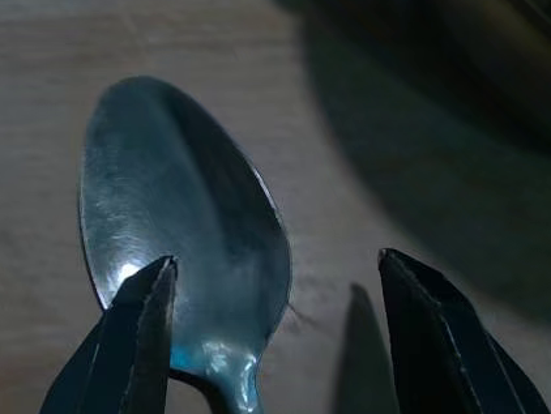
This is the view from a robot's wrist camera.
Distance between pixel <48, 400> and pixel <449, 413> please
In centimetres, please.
5 cm.
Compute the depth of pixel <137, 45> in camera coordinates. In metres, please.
0.13 m.
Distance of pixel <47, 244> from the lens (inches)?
4 in.
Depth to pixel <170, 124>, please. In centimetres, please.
12 cm.
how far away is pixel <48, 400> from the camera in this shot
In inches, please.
3 in.
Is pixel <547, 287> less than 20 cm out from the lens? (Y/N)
Y.
